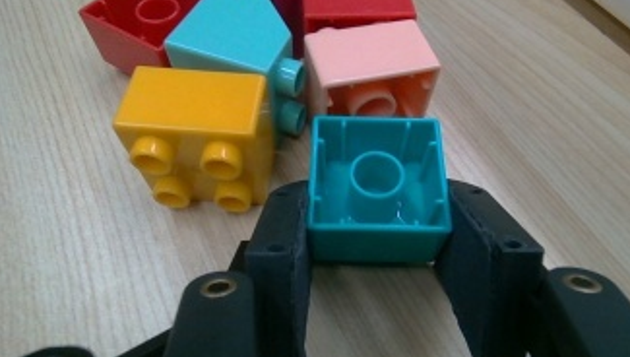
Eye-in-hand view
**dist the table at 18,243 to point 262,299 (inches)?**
3.2

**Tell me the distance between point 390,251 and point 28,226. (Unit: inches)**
3.8

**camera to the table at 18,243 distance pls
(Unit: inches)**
4.4

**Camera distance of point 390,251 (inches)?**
3.4

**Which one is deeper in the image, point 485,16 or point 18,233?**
point 485,16

